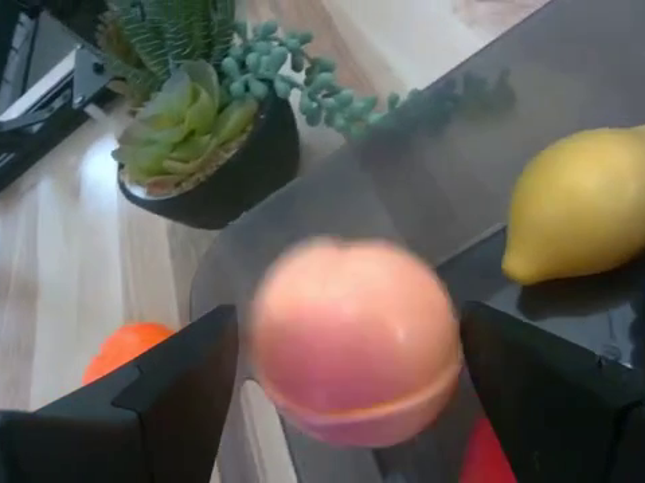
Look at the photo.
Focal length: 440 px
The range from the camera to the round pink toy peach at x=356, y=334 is 9 cm.
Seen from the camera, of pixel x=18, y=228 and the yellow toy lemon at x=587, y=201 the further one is pixel x=18, y=228.
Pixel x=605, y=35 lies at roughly 20 cm from the camera.
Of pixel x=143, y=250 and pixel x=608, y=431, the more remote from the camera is pixel x=143, y=250.
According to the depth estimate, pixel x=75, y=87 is 41 cm from the camera.
